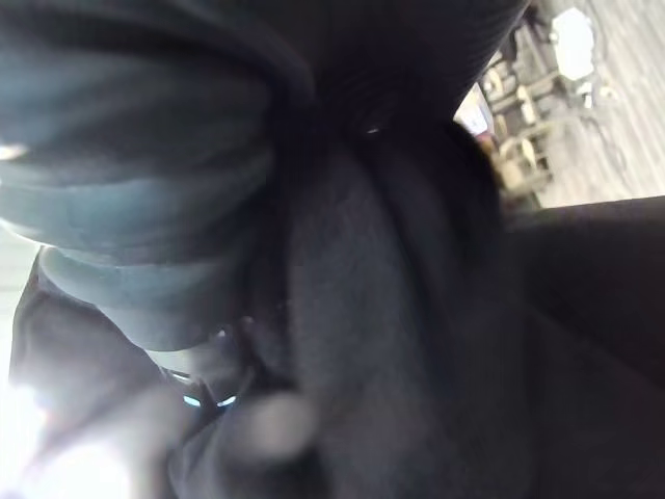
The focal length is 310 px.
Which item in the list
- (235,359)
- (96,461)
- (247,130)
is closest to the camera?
(247,130)

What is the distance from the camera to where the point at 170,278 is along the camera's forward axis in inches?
2.86

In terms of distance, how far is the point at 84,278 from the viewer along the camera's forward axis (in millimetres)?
72

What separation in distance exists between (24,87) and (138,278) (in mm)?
40

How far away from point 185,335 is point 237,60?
0.07 meters

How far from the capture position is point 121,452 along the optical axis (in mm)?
119

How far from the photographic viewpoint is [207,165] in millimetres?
61

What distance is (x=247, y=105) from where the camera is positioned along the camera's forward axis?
0.216 feet

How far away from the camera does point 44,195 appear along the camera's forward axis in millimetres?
55

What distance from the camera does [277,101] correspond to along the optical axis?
0.07 m

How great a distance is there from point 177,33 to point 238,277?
0.165ft

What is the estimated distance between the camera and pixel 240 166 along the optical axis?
0.07 metres

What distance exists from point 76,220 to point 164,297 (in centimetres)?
2.5

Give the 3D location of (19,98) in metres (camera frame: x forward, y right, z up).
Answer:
(0.044, -0.044, 0.024)

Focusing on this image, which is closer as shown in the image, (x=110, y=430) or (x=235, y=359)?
(x=235, y=359)

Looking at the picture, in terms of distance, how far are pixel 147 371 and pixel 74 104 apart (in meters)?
0.12

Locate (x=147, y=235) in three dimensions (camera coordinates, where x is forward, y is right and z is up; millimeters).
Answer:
(61, -34, 5)

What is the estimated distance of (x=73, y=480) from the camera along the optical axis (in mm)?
113

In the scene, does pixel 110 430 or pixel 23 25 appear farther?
pixel 110 430

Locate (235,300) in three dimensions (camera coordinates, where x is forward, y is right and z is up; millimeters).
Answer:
(87, -24, -11)

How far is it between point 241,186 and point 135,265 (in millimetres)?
29

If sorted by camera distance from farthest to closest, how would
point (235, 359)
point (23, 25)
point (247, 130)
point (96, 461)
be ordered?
point (96, 461)
point (235, 359)
point (247, 130)
point (23, 25)

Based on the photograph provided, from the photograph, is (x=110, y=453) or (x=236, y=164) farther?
(x=110, y=453)
